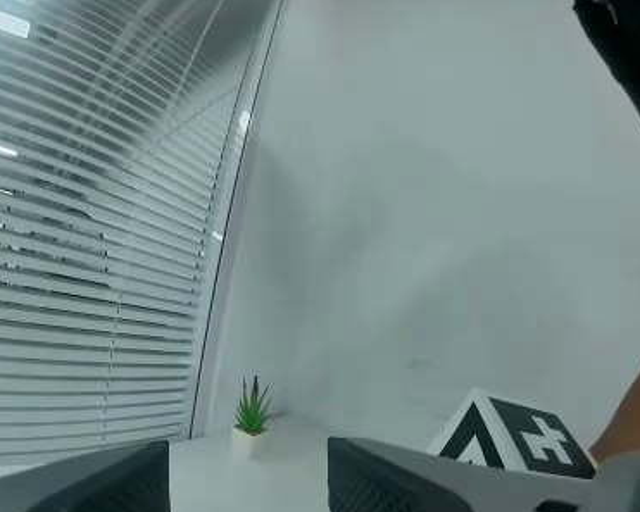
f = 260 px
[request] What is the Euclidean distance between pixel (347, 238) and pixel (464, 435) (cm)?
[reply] 58.7 cm
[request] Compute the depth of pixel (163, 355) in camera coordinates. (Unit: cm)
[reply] 35.9 cm
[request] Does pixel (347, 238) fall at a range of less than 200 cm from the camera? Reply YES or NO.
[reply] YES
